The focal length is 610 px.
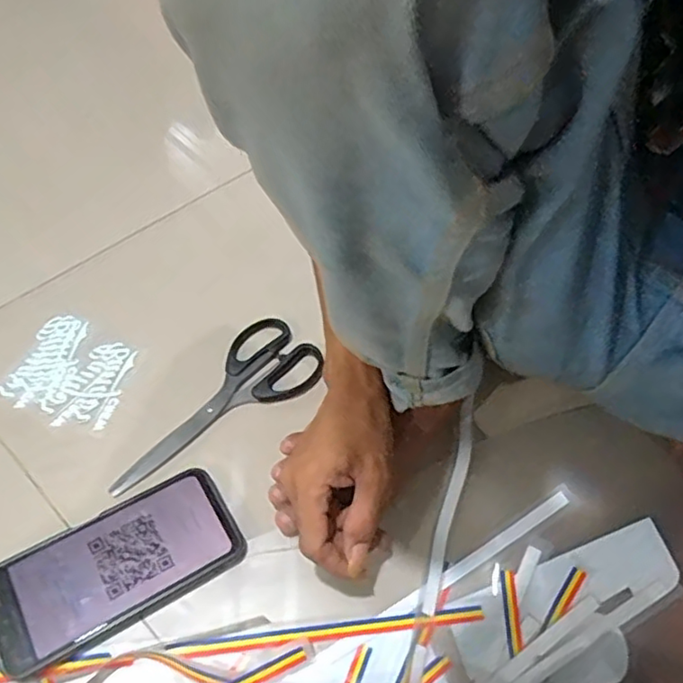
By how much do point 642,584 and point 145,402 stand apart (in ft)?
1.348

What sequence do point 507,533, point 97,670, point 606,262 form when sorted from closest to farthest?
point 606,262 → point 97,670 → point 507,533

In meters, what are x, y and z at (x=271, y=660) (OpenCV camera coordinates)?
(-0.047, 0.212, 0.398)

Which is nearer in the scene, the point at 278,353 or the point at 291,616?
the point at 291,616

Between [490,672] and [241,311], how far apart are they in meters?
0.359

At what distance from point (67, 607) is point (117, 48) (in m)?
1.241

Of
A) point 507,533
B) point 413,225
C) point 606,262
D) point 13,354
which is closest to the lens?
point 413,225

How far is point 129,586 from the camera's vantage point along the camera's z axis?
419 millimetres

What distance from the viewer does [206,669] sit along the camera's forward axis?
39.9cm

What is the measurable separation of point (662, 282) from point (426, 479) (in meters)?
0.225

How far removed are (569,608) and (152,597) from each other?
0.292 metres

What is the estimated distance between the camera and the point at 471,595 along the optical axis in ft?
1.440

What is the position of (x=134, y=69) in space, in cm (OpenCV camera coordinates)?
(-45.5, -59.6, 136.8)

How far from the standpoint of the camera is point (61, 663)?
1.298ft

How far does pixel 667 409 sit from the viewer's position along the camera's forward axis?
0.398m

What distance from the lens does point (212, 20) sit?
0.146m

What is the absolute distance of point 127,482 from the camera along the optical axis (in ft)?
1.552

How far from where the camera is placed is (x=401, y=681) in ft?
1.322

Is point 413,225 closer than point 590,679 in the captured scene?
Yes

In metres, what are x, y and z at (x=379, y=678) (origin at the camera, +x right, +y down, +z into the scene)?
(0.026, 0.228, 0.404)

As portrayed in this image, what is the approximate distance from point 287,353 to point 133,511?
0.615 feet

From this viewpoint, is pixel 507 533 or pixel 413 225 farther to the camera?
pixel 507 533

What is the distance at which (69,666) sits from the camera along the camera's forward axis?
396 mm
